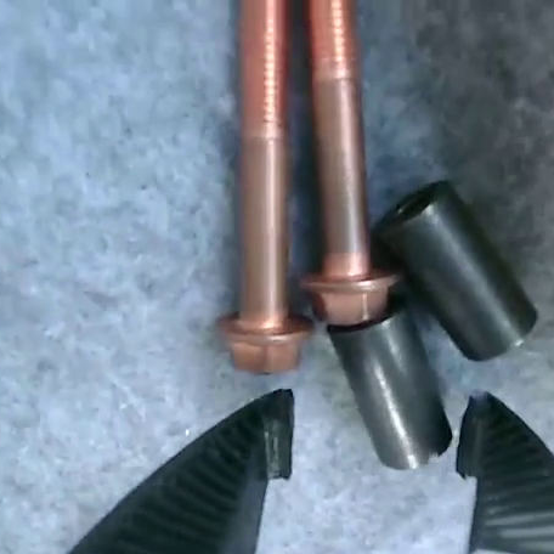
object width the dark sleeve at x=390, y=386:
1.7 centimetres
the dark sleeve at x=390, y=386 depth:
10.9 centimetres
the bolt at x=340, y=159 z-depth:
10.3 centimetres
